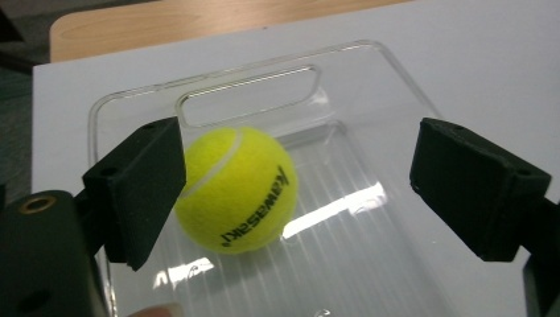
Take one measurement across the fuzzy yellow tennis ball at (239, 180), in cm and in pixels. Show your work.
Actual span: about 6.3 cm
Edges: (225, 252), (251, 127)
Span in pixels = sqrt((251 - 225)^2 + (252 - 127)^2) = 128 px
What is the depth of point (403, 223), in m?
0.18
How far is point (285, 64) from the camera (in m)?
0.16
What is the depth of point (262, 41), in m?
0.27
